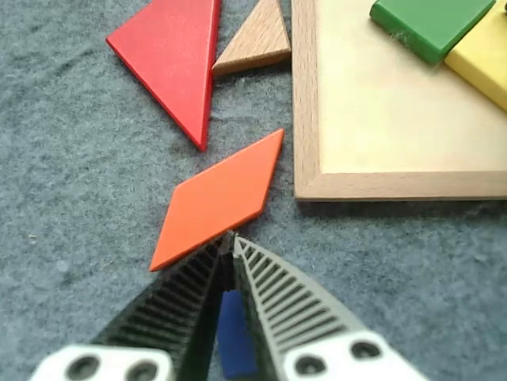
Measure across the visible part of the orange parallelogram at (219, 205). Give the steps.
True span ≈ 2.6 cm
Opposite edges: (201, 172), (233, 229)
Span in pixels = √((233 − 201)² + (229 − 172)²) = 65 px
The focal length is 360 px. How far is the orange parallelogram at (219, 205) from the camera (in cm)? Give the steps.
Depth = focal length × true span ÷ span in pixels = 360 × 2.6 ÷ 65 = 14.4 cm
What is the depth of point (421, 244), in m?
0.14
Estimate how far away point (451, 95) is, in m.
0.14
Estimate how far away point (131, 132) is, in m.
0.16
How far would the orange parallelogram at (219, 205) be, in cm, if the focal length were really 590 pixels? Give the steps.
Depth = focal length × true span ÷ span in pixels = 590 × 2.6 ÷ 65 = 23.6 cm
